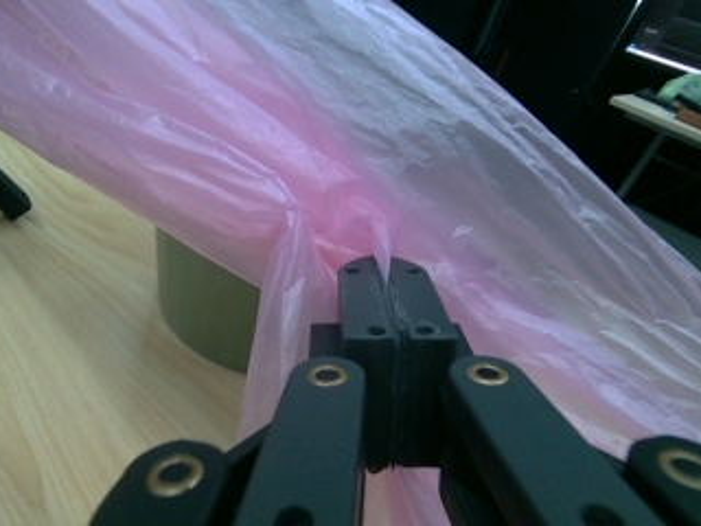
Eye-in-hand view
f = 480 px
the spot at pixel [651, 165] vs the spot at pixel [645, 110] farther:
the spot at pixel [651, 165]
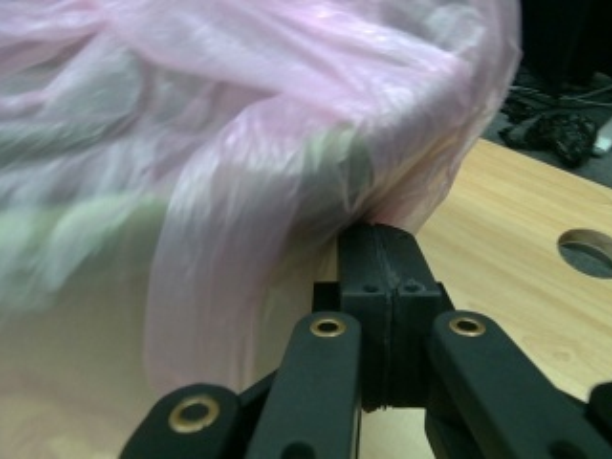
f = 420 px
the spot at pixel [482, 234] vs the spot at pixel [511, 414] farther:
the spot at pixel [482, 234]
